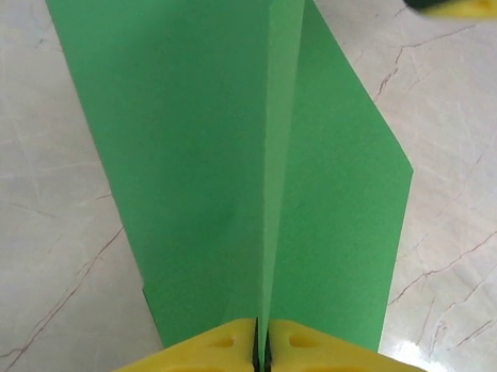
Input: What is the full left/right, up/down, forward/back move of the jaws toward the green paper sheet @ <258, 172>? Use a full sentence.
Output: In gripper coordinates, the offset from the fingertips to the green paper sheet @ <258, 172> is 1 mm left, 16 mm up and 55 mm forward.
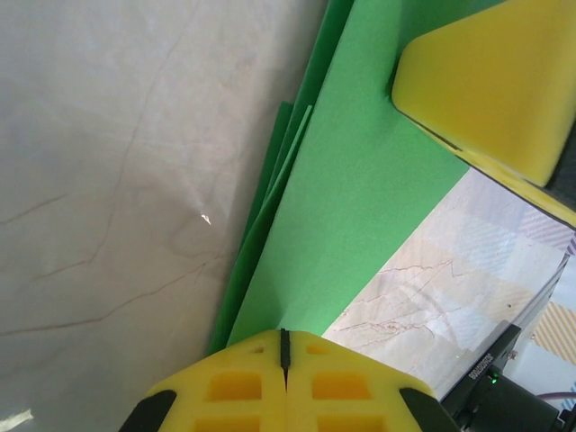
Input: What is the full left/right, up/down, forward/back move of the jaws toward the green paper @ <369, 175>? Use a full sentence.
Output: In gripper coordinates, the offset from the fingertips to the green paper @ <369, 175> is 22 mm right, 42 mm up and 19 mm forward.
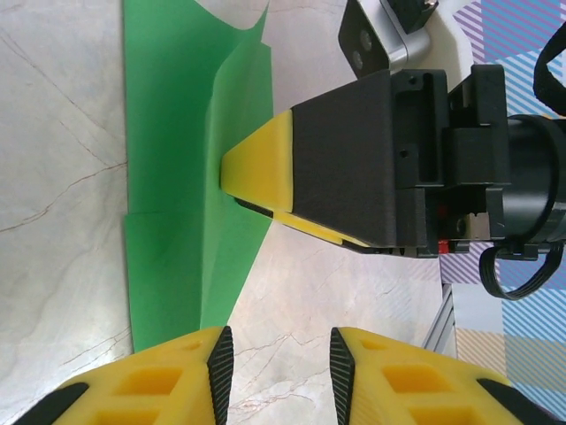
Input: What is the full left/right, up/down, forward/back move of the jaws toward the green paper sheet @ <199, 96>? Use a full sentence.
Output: In gripper coordinates, the offset from the fingertips to the green paper sheet @ <199, 96> is 38 mm left, 50 mm up and 105 mm forward.
